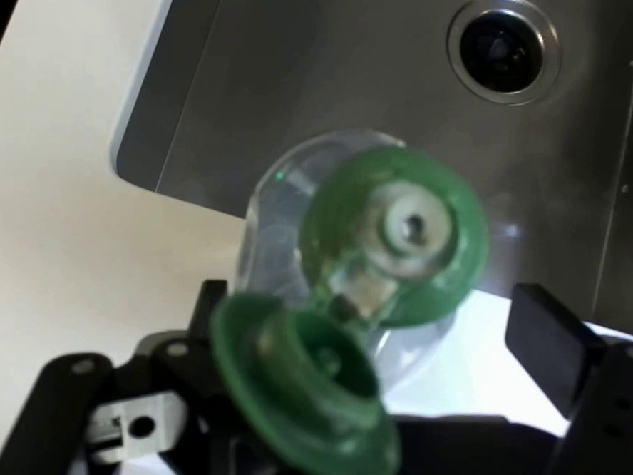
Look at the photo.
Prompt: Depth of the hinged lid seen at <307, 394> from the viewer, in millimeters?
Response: 60

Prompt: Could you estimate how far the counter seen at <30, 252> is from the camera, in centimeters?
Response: 28.1

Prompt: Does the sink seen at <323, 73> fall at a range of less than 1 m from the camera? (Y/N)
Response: Y.

